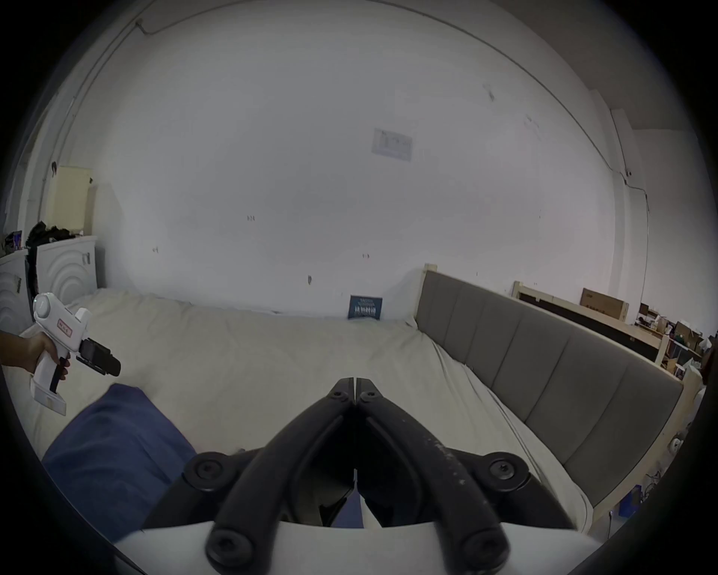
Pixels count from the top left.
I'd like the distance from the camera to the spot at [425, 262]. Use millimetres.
Roughly 1161 millimetres.
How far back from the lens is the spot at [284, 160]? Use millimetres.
The depth is 907 millimetres.
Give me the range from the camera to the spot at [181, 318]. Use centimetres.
70.3 centimetres or so.
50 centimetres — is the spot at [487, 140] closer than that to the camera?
No.
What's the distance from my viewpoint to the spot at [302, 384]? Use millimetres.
Around 519 millimetres.
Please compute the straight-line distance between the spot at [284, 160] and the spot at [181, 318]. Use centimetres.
Approximately 89.4 centimetres.
